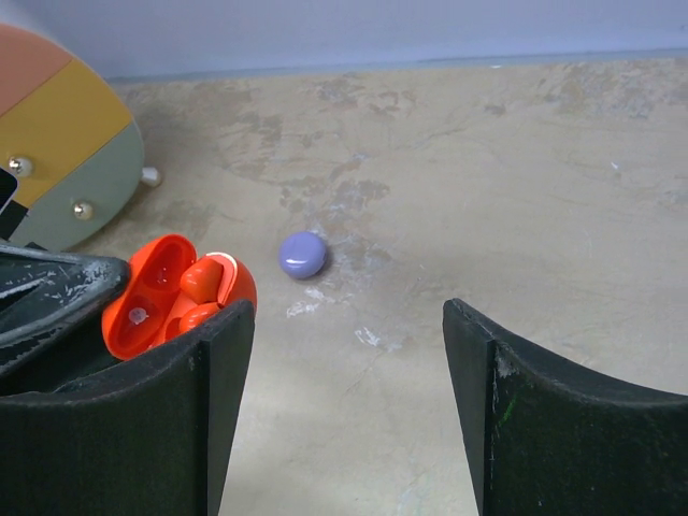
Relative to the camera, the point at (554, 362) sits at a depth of 8.9 centimetres.
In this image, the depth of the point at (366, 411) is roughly 35.8 centimetres.
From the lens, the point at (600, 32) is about 45.7 centimetres away.
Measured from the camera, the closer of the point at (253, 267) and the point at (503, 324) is the point at (503, 324).
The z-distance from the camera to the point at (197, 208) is 51.2 centimetres.
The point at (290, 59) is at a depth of 59.1 centimetres.
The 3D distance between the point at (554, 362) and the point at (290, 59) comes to 60.2 centimetres.
